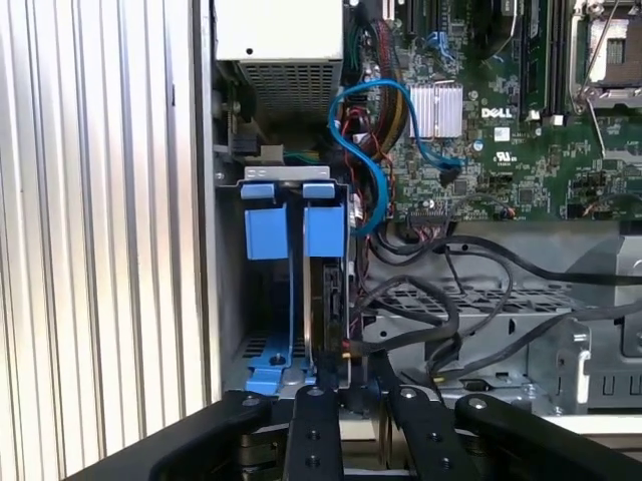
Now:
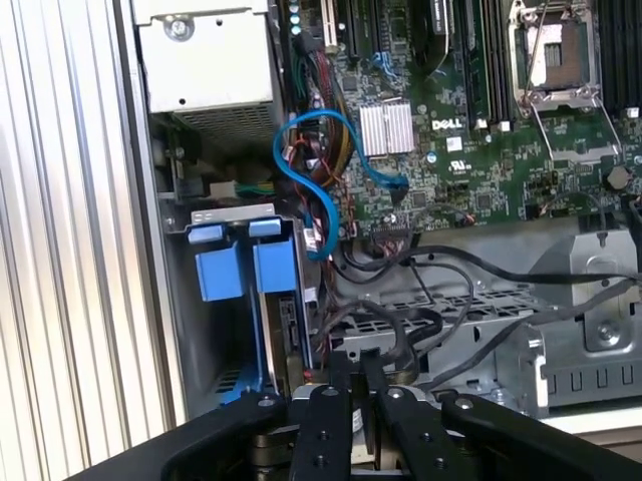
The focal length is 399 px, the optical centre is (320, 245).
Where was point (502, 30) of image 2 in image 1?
[565, 20]
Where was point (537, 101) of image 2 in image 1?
[593, 98]
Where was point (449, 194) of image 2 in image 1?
[491, 185]
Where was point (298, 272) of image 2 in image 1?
[346, 239]
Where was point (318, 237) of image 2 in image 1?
[357, 214]
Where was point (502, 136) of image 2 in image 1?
[552, 131]
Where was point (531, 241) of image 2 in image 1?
[567, 241]
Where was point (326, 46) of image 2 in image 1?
[384, 20]
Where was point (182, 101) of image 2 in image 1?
[249, 51]
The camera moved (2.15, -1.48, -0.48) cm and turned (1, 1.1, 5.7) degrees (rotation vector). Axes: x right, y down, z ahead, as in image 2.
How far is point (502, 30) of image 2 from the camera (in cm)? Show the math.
Match in image 1: (565, 20)
Lens distortion: small
With the camera's turn undone = (565, 20) rotated by (-1, -1.1, -5.7) degrees = (530, 9)
Shift in x = 530 - 502 = 28 px
Pixels from centre = 530 - 320 = 210 px
Depth = (focal length * move right - pixels from centre * move ahead) / shift = (399 * 2.15 - 210 * (-0.48)) / 28 = (857.85 - (-100.8)) / 28 = 958.65 / 28 = 34.2 cm
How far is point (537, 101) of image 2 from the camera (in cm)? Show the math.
Match in image 1: (593, 98)
Lens distortion: small
With the camera's turn undone = (593, 98) rotated by (-1, -1.1, -5.7) degrees = (565, 82)
Shift in x = 565 - 537 = 28 px
Pixels from centre = 565 - 320 = 245 px
Depth = (focal length * move right - pixels from centre * move ahead) / shift = (399 * 2.15 - 245 * (-0.48)) / 28 = (857.85 - (-117.6)) / 28 = 975.45 / 28 = 34.8 cm
